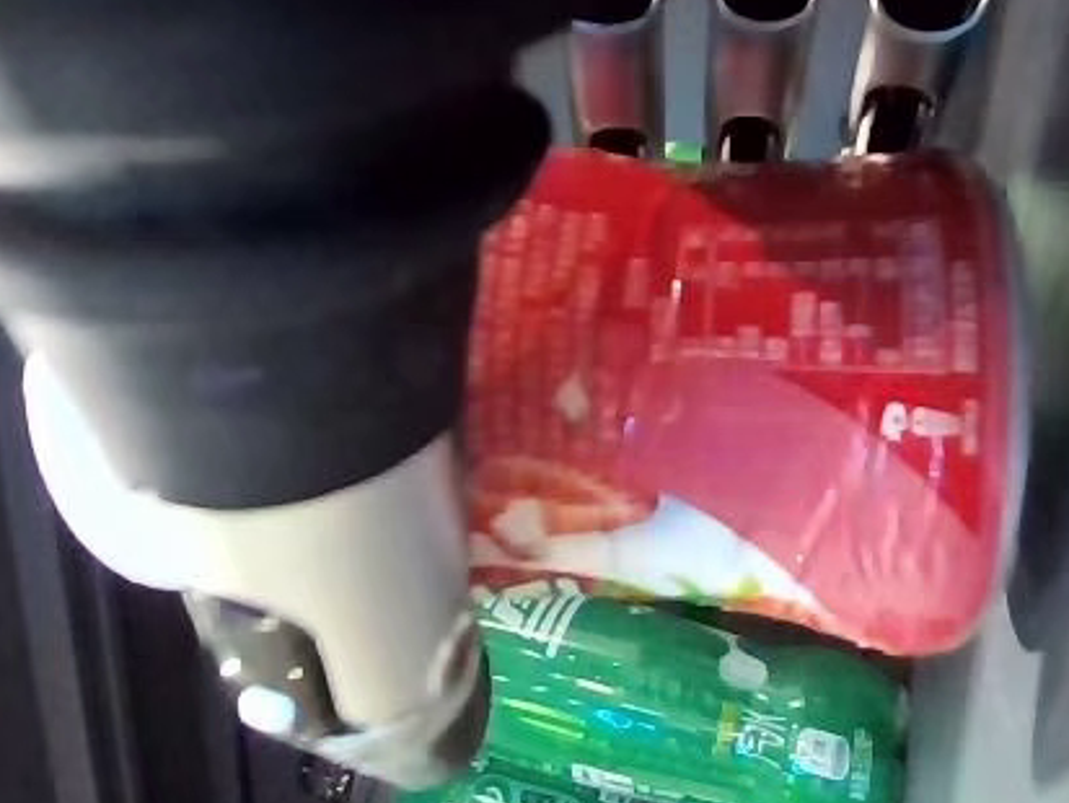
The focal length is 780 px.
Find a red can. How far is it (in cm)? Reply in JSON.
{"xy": [746, 400], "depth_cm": 9.2}
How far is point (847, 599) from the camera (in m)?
0.091
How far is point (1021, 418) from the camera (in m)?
0.086
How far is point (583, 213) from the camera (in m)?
0.100
